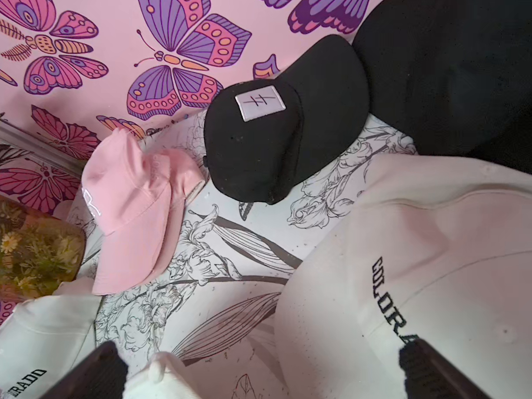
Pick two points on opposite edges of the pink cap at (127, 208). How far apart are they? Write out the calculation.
Actual span ≈ 19.9 cm
Opposite edges: (123, 129), (132, 286)
Span in pixels = sqrt((132 - 123)^2 + (286 - 129)^2) = 157 px
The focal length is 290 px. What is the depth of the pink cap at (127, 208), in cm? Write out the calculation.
Distance = focal length * actual span / span in pixels = 290 * 19.9 / 157 = 36.8 cm
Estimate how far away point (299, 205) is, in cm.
31.8
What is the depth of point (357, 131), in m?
0.305
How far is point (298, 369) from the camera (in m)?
0.236
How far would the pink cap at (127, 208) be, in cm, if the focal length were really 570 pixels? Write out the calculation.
Distance = focal length * actual span / span in pixels = 570 * 19.9 / 157 = 72.2 cm
